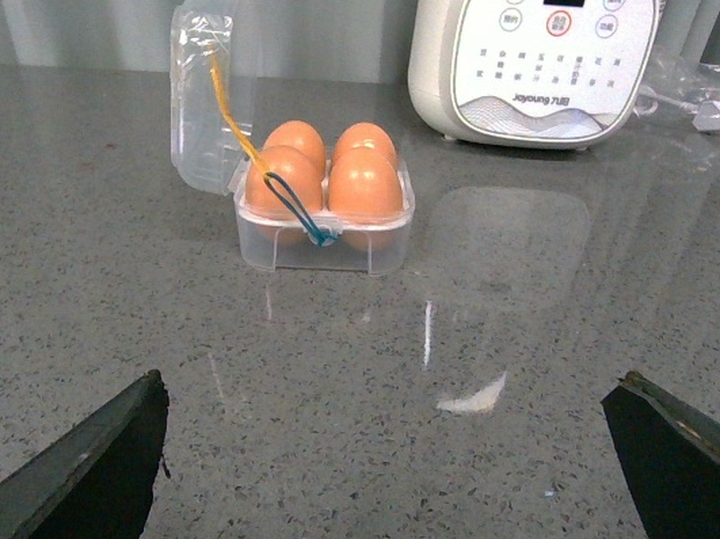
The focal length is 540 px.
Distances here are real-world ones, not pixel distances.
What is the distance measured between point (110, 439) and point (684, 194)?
1.572ft

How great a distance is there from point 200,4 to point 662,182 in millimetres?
395

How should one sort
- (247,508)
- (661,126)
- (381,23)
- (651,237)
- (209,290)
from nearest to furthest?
(247,508) < (209,290) < (651,237) < (661,126) < (381,23)

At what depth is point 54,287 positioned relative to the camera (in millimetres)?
272

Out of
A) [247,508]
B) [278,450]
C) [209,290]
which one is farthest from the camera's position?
[209,290]

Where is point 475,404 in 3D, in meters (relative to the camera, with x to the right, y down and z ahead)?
(0.047, 0.056, 0.225)

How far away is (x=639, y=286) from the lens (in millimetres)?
316

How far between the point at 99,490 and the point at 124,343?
0.179 m

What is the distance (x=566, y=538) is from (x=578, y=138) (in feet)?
1.219

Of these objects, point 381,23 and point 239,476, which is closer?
point 239,476

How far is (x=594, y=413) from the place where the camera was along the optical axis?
0.740ft

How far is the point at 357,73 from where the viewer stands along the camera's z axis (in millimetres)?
714

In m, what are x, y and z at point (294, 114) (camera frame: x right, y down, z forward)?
(-0.069, -0.164, 0.572)

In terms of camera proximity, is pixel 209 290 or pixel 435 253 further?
pixel 435 253

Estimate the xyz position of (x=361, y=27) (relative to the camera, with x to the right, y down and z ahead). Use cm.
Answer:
(0.1, -30.4, 68.4)

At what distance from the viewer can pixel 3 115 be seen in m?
0.507

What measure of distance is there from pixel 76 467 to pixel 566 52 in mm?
456

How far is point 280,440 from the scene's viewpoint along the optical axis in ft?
0.658

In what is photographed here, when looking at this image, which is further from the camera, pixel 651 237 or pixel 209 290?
pixel 651 237

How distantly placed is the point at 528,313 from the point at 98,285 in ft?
0.738

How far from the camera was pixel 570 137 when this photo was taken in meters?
0.466

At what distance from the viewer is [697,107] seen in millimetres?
608

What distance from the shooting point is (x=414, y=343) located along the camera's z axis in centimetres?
25.7
